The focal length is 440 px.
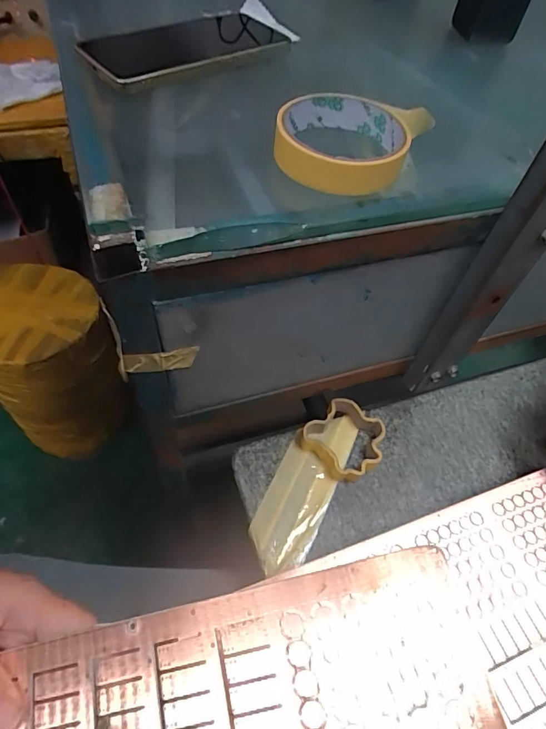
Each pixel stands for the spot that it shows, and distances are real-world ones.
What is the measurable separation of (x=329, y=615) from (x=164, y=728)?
0.086 metres

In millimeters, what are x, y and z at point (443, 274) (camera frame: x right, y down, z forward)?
(127, -67, 328)

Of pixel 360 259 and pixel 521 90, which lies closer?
pixel 360 259

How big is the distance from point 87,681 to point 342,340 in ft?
0.877

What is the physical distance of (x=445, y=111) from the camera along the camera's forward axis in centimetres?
47.3

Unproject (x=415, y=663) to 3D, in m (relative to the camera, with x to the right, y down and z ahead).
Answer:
(0.061, 0.128, 0.189)

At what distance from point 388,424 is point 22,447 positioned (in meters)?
0.815

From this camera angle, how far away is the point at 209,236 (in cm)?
24.1

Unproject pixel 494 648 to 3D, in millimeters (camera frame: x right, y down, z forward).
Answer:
(162, 208, 323)

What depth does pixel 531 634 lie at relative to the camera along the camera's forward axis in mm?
330

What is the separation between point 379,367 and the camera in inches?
16.10

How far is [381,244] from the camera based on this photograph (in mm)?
275

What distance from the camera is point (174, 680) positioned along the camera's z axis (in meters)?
0.198

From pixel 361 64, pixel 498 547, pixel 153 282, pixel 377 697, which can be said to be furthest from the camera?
pixel 361 64

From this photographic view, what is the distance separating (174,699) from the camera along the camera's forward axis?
19.5 cm

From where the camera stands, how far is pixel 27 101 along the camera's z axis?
646mm

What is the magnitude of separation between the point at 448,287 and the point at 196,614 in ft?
0.929

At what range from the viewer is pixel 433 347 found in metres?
0.389

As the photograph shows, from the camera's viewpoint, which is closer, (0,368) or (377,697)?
(377,697)

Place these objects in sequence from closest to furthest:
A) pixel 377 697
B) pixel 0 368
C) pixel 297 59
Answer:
1. pixel 377 697
2. pixel 297 59
3. pixel 0 368

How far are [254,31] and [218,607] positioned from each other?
0.484 m

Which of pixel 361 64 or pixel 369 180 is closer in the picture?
pixel 369 180

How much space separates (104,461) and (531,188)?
89.6cm
